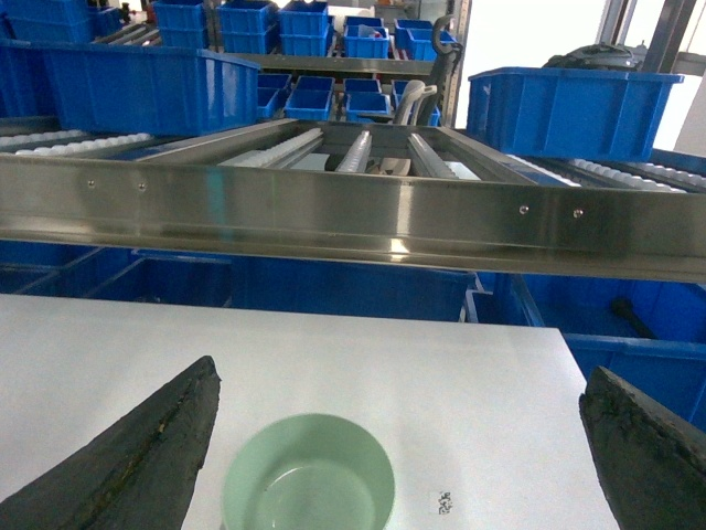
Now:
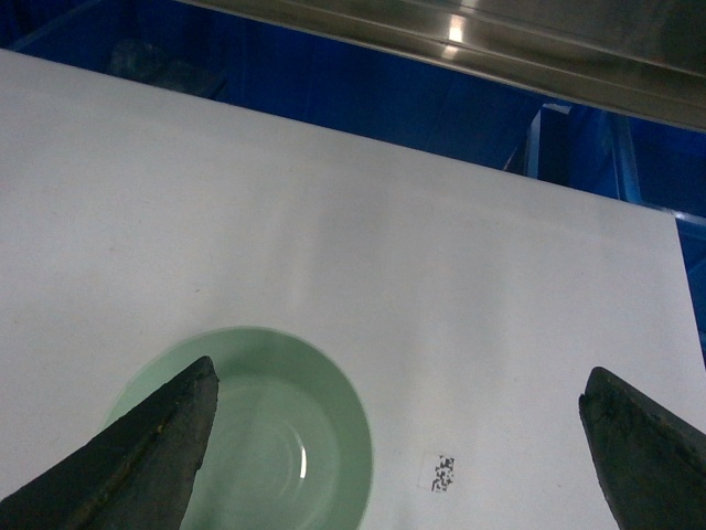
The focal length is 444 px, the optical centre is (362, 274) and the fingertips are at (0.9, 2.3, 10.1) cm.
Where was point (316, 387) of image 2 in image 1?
[346, 457]
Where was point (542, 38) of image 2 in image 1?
[463, 243]
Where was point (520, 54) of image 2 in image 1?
[448, 253]
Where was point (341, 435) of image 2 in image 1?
[370, 485]
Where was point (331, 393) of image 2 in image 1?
[359, 457]
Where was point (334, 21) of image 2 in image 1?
[306, 251]
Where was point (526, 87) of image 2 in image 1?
[453, 268]
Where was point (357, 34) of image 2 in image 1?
[325, 255]
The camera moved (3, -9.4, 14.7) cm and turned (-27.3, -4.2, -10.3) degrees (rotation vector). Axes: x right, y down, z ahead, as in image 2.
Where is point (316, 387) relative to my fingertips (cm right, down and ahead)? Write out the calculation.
Same point in image 1: (346, 457)
Lens distortion: small
Corrected for the turn = (346, 457) rotated by (27.3, 4.2, 10.3) degrees = (367, 234)
Parallax in y = 234 - 387 = -153 px
Pixels from centre = 234 - 274 = -40 px
Depth = (focal length * move down - pixels from centre * move ahead) / parallax = (444 * (-9.4) - (-40) * 14.7) / (-153) = (-4173.6 - (-588)) / (-153) = -3585.6 / (-153) = 23.4 cm
Right of the camera = (x - centre x) * depth / focal length = (316 - 362) * 23.4 / 444 = -2.4 cm
Down from the camera = (y - centre y) * depth / focal length = (387 - 274) * 23.4 / 444 = 6.0 cm
Offset = (right, down, depth) - fingertips = (-2.4, 6.0, 23.4) - (0.9, 2.3, 10.1) = (-3.3, 3.7, 13.3) cm
Is that point where the fingertips would close? no
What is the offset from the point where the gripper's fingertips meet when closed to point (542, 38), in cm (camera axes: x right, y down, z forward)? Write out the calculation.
Same point in image 1: (463, 243)
Lens distortion: small
Corrected for the turn = (463, 243) rotated by (27.3, 4.2, 10.3) degrees = (543, 29)
Parallax in y = 29 - 38 = -9 px, too small to triangulate
Depth by eye: about 27.7 cm
Right of the camera = (x - centre x) * depth / focal length = (542 - 362) * 27.7 / 444 = 11.2 cm
Down from the camera = (y - centre y) * depth / focal length = (38 - 274) * 27.7 / 444 = -14.7 cm
Offset = (right, down, depth) - fingertips = (11.2, -14.7, 27.7) - (0.9, 2.3, 10.1) = (10.3, -17.0, 17.6) cm
Is that point where the fingertips would close? no
